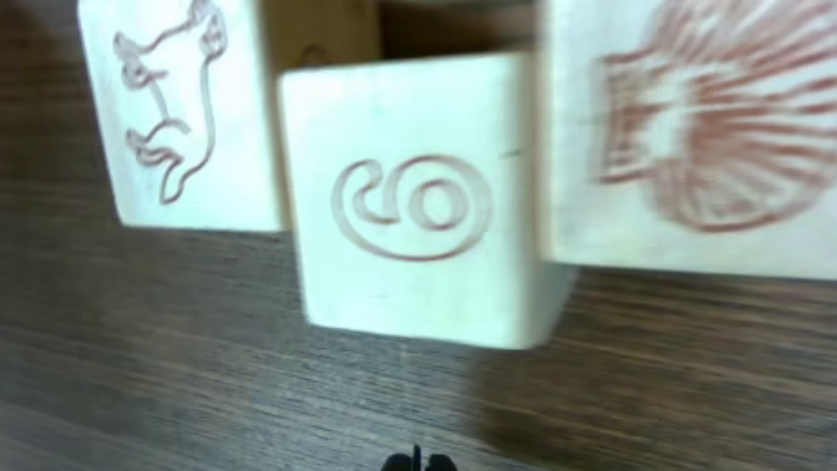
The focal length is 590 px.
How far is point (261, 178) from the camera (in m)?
0.070
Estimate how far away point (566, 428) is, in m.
0.096
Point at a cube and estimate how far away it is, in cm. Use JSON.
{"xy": [408, 131], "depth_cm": 6.0}
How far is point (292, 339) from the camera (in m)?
0.114
